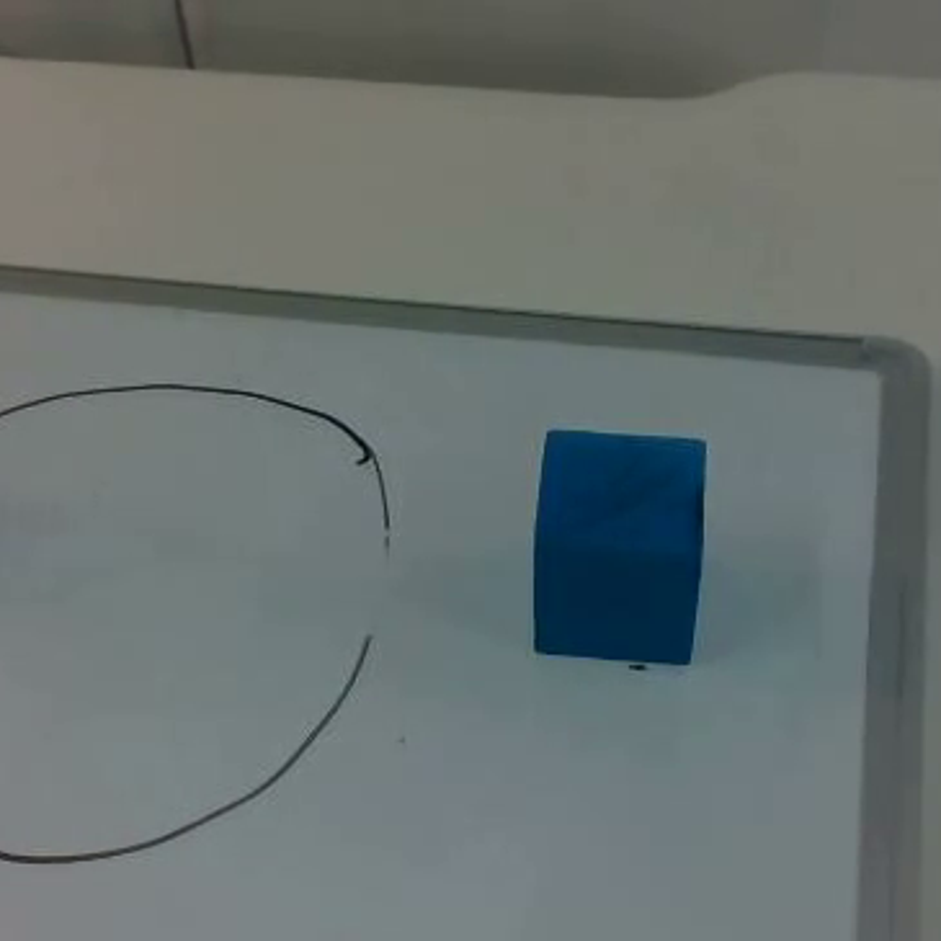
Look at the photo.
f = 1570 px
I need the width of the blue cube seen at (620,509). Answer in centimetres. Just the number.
4.6
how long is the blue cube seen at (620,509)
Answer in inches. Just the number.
2.6
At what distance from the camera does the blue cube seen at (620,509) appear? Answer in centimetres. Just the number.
45.3
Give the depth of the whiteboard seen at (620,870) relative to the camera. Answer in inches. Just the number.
17.0
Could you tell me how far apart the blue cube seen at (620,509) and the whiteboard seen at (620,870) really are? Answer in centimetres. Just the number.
10.4
